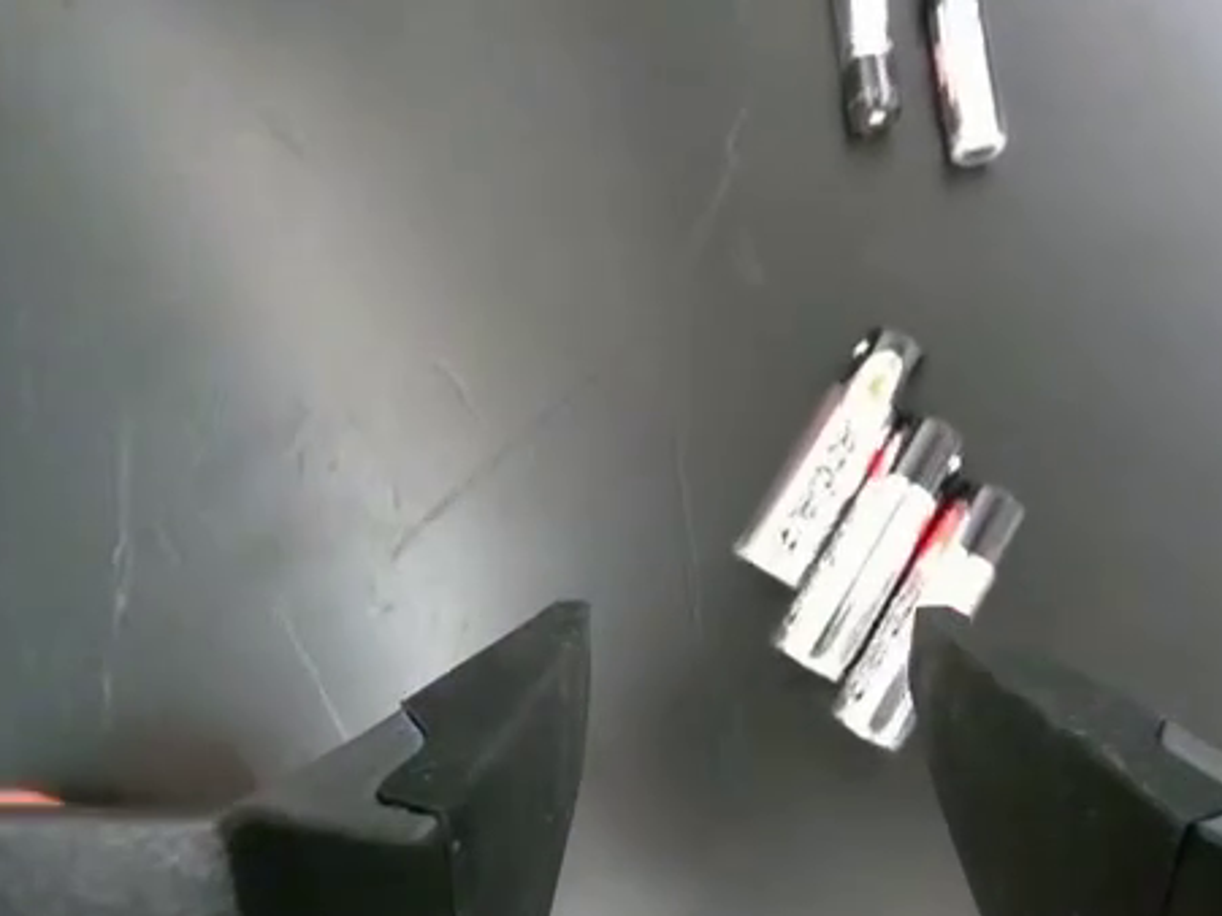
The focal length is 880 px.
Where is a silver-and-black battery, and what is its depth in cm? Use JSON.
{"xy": [849, 429], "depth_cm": 17.9}
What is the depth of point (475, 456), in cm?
18.7
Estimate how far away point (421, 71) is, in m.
0.205
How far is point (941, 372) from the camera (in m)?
0.188
